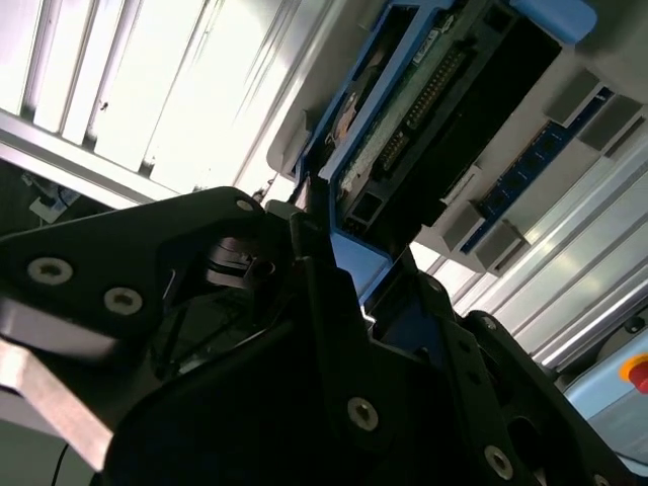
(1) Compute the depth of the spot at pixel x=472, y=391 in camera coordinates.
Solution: About 8.3 centimeters
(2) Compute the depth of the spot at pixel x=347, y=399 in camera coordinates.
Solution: About 6.7 centimeters
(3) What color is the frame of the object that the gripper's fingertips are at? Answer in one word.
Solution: Blue
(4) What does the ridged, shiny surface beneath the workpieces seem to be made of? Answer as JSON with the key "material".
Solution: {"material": "metal"}
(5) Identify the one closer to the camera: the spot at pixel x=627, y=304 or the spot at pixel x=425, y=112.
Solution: The spot at pixel x=425, y=112
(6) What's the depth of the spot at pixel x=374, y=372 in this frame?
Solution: About 7.5 centimeters
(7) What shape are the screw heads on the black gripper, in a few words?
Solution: Round, with a socket in the middle
